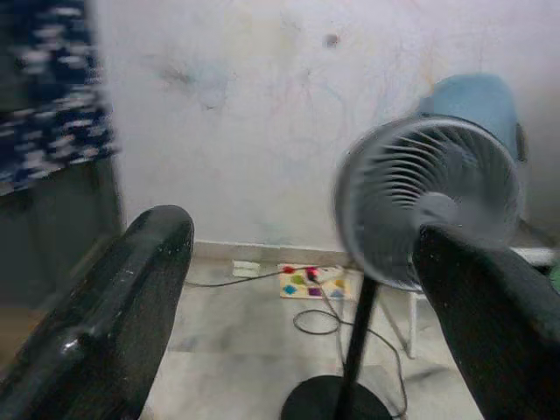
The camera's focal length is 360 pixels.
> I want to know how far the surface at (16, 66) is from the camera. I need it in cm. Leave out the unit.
76.1
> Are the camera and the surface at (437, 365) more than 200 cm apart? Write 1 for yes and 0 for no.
0
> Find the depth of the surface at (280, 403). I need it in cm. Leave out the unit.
91.6
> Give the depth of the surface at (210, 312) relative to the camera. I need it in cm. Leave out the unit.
117.2
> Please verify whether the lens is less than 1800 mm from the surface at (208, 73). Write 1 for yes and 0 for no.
1
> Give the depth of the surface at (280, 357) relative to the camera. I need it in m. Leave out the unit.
1.044
